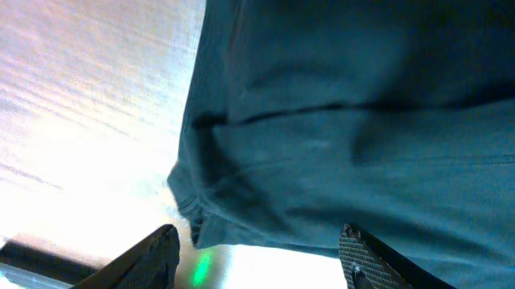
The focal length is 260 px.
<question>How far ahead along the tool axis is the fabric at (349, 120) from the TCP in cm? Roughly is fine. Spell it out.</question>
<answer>Four centimetres.</answer>
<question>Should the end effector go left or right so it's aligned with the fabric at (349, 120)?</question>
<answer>Right.</answer>
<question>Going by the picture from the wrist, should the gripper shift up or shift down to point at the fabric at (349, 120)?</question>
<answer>Up.</answer>
